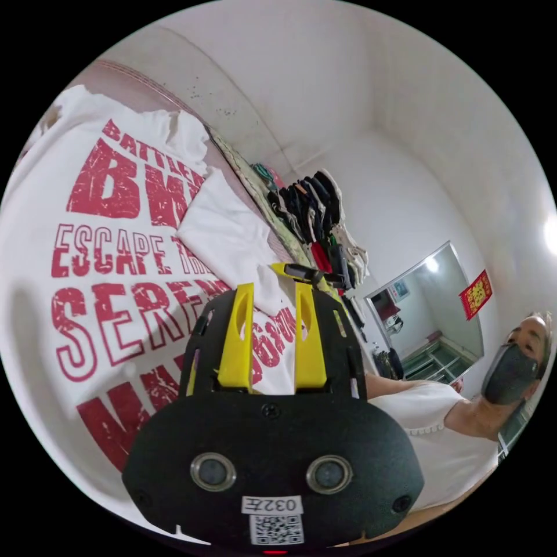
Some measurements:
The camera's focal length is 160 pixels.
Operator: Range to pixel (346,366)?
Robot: Roughly 6.7 cm
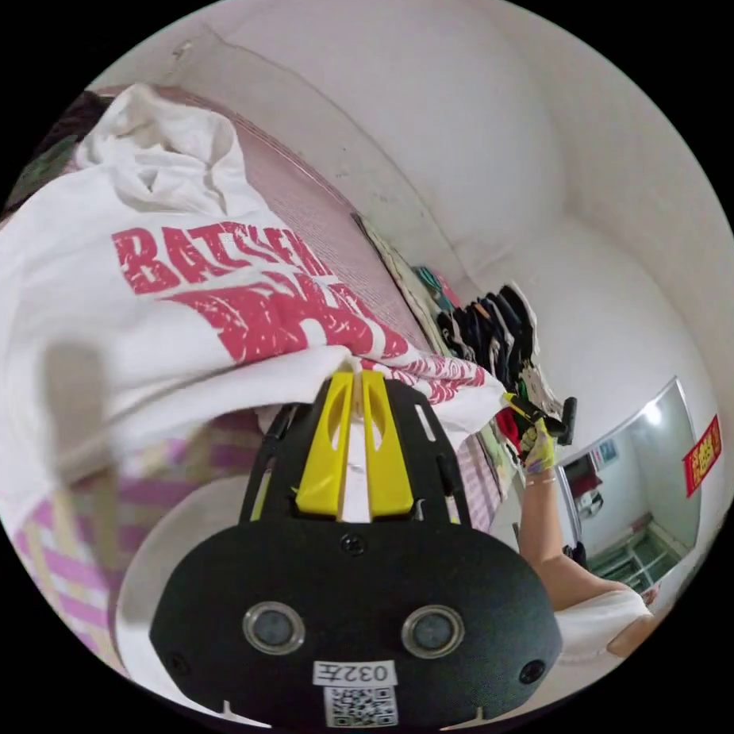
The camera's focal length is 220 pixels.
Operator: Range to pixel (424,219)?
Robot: Roughly 167.4 cm
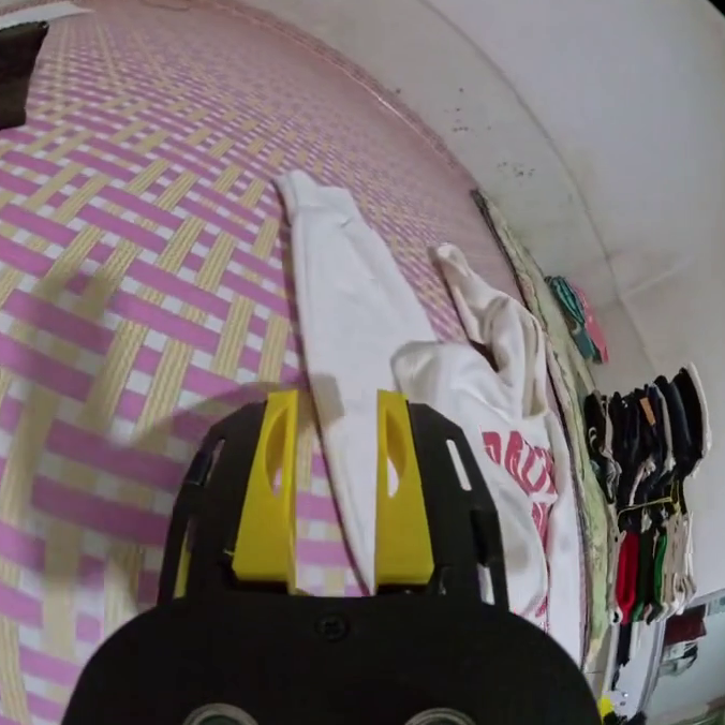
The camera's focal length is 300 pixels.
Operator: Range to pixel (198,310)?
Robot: Roughly 15.9 cm
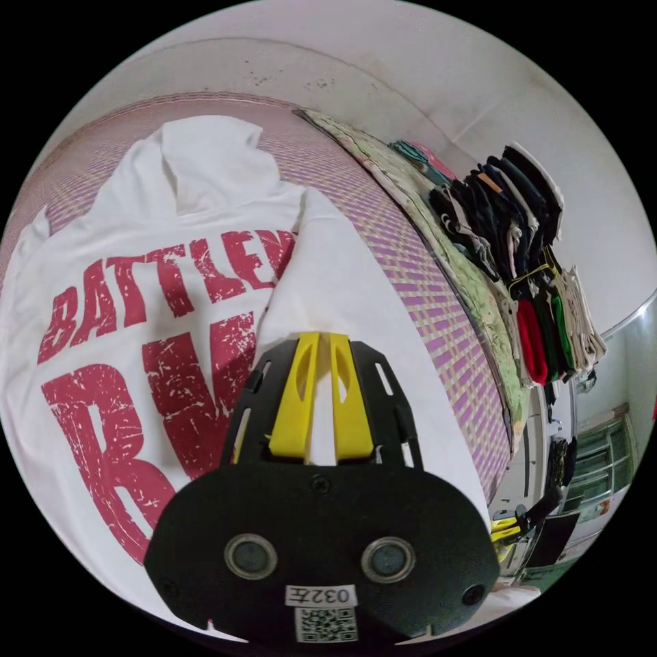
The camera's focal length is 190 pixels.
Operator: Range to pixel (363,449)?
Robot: Roughly 6.2 cm
